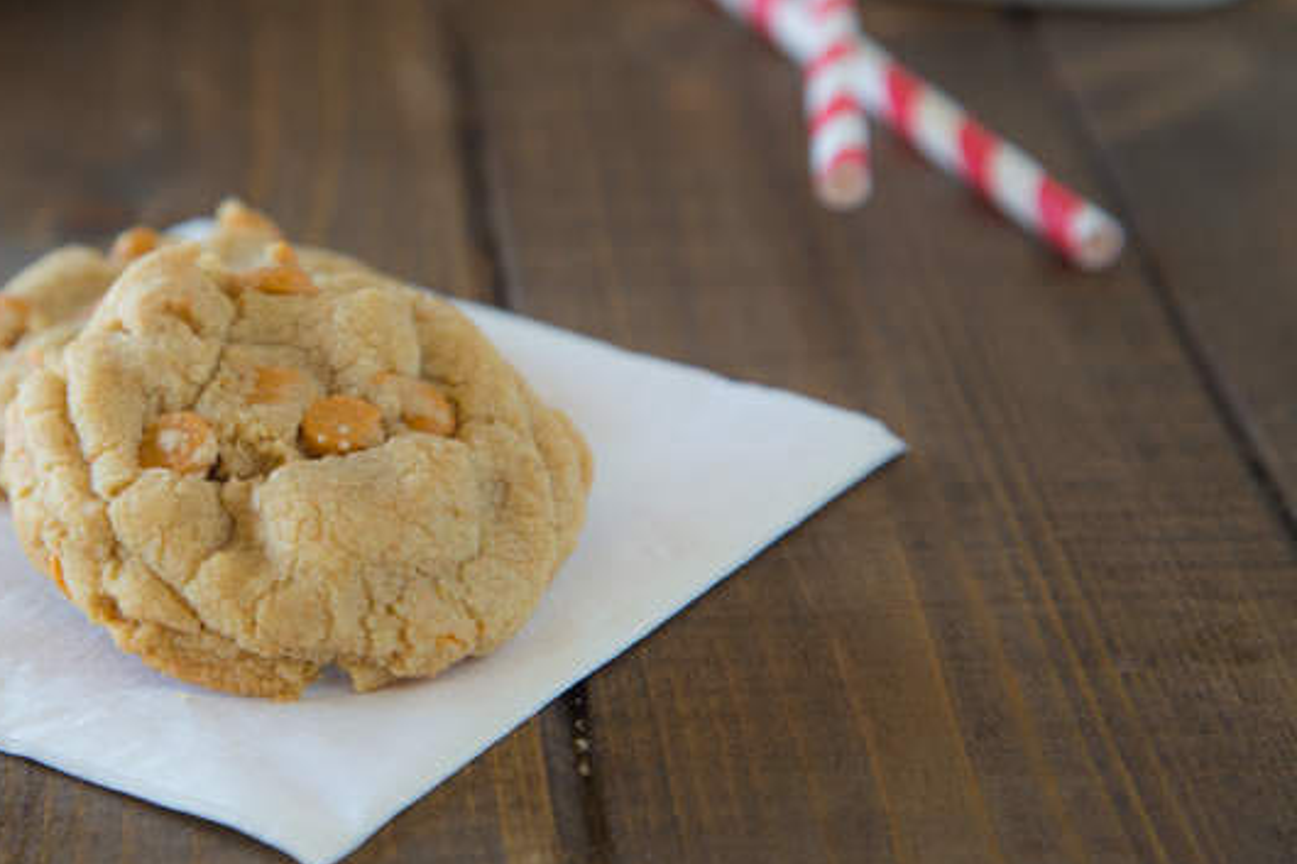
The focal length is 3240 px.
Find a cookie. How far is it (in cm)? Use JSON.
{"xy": [289, 476], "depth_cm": 40.8}
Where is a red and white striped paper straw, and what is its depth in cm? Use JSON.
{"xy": [801, 37], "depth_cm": 57.8}
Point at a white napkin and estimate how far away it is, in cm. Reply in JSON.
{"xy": [184, 747], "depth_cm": 39.8}
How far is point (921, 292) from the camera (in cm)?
50.6
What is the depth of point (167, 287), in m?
0.42
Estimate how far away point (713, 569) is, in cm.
42.9
